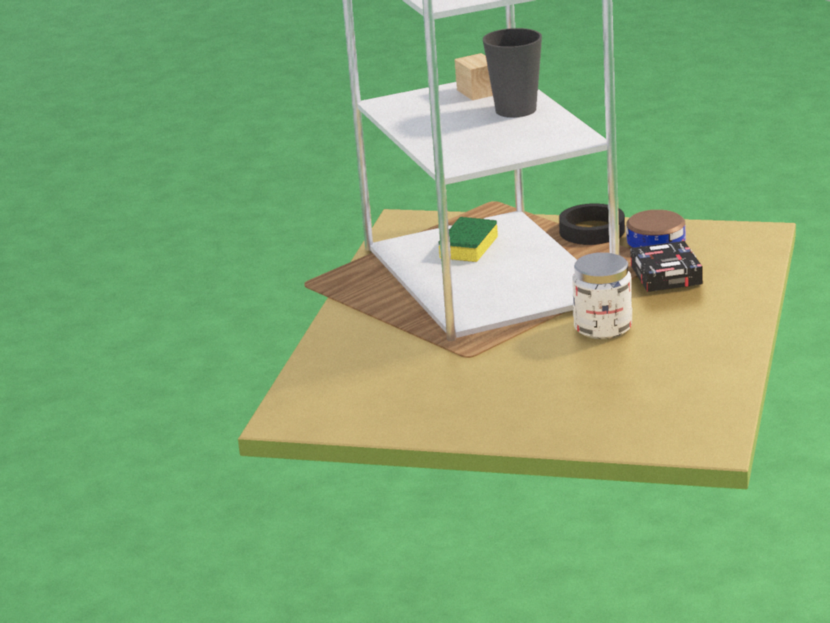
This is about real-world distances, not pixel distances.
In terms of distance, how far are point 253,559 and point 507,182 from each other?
179.1 cm

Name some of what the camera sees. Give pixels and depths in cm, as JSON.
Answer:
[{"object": "can", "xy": [655, 228], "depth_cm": 288.0}]

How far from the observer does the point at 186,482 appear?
3978 mm

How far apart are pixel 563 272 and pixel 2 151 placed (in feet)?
10.50

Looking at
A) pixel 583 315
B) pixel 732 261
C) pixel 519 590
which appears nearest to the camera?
pixel 583 315

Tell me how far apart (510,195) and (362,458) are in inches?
108.09

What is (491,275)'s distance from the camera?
2.84m

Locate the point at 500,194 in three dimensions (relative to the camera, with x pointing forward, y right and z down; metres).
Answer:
(5.162, 0.219, -0.300)

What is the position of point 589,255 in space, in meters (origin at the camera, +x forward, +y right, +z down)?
(2.678, 0.232, -0.075)

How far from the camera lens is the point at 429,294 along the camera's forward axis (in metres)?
2.80

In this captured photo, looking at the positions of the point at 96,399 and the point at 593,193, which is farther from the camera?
the point at 593,193

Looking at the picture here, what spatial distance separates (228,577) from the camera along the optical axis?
144.26 inches

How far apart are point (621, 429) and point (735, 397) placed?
0.16 metres

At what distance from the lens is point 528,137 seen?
2700 mm

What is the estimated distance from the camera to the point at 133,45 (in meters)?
6.47

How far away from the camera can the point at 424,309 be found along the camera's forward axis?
2.78m

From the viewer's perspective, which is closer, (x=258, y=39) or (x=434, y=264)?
(x=434, y=264)

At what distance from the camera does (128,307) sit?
15.467ft
